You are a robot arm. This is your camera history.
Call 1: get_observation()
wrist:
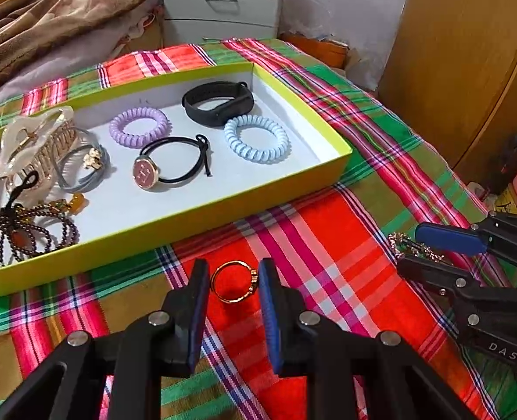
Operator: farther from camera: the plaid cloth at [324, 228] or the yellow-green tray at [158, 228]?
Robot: the plaid cloth
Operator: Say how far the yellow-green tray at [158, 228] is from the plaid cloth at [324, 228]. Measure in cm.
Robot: 10.7 centimetres
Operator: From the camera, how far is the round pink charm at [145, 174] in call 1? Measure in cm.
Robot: 16.7 centimetres
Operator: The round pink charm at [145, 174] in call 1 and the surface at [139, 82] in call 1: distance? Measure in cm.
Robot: 10.2 centimetres
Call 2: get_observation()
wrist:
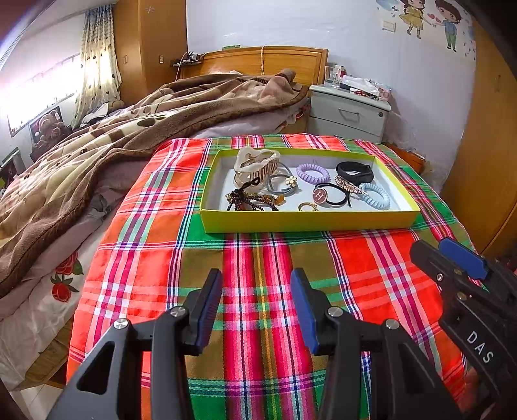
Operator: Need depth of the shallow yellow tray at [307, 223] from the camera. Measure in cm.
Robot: 20.5 centimetres
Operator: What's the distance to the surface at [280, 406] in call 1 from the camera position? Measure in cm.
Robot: 10.9 centimetres
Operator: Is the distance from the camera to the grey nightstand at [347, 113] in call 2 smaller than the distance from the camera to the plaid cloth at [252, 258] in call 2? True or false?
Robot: false
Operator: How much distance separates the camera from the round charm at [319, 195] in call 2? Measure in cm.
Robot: 24.3 centimetres
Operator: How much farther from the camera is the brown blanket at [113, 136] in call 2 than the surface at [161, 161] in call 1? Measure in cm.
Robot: 42.0 centimetres
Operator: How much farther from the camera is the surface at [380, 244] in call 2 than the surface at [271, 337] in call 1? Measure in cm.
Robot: 12.1 centimetres
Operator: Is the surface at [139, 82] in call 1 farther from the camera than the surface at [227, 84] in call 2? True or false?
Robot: false
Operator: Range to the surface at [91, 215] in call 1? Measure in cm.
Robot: 15.3 centimetres
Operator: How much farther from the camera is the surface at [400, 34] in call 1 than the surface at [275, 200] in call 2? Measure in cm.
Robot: 72.2 centimetres
